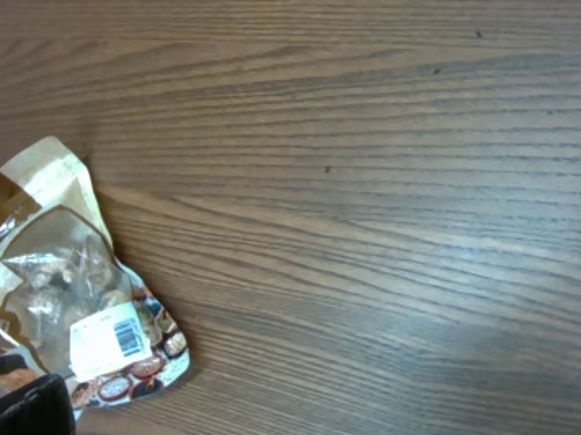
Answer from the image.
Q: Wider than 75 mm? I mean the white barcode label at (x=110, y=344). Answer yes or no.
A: no
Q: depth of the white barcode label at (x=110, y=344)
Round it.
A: about 35 cm
